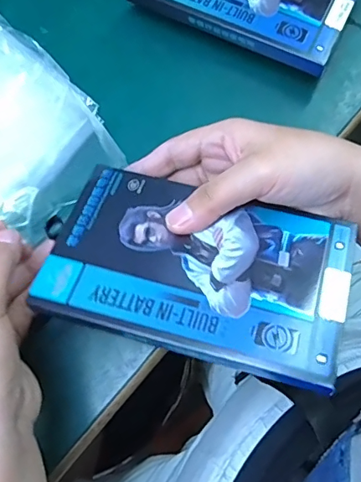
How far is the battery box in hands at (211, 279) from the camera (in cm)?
26.6
